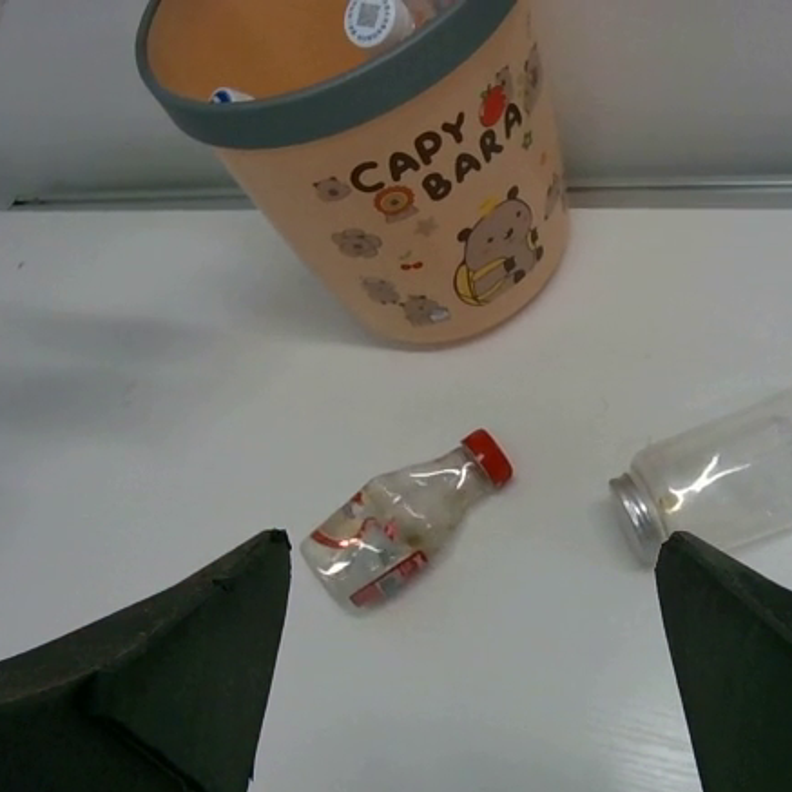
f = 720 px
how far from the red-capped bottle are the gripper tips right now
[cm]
32.5 cm
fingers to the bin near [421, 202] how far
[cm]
32.2 cm
